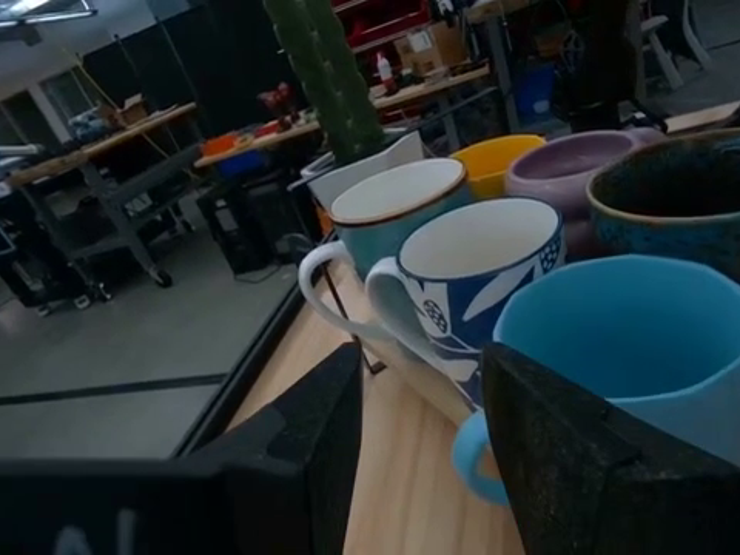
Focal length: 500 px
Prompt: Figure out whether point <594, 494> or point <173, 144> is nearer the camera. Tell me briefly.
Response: Should be point <594, 494>.

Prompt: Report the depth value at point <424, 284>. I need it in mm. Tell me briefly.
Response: I'd estimate 229 mm.

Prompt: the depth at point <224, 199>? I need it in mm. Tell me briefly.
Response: I'd estimate 2844 mm.

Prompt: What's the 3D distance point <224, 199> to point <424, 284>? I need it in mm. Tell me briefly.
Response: Somewhere around 2783 mm.

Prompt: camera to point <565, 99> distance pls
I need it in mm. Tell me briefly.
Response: About 561 mm.

